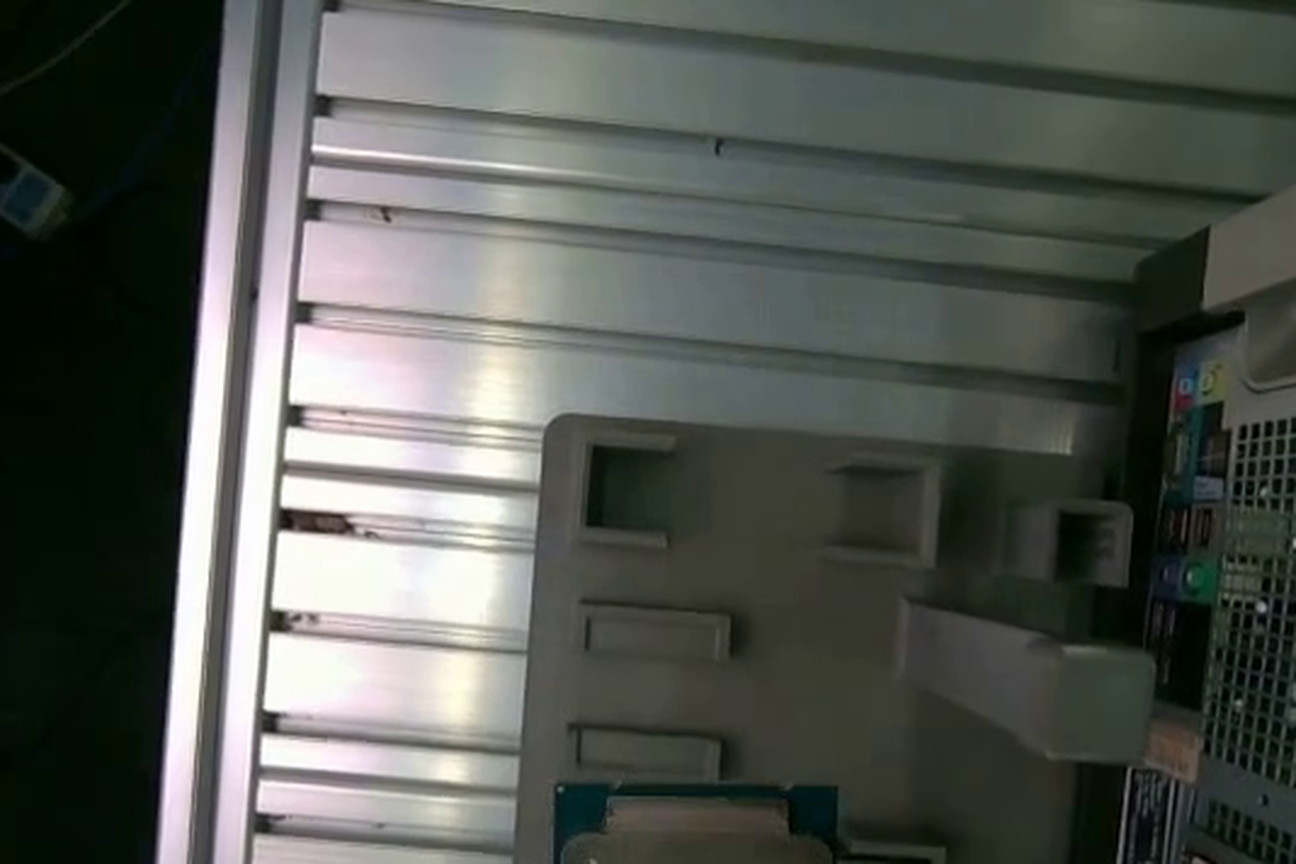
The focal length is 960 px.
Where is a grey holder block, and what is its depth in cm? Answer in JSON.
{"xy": [1071, 702], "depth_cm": 23.2}
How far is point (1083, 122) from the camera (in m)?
0.371
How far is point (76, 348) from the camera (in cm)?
116.5
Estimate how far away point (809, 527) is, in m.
0.367
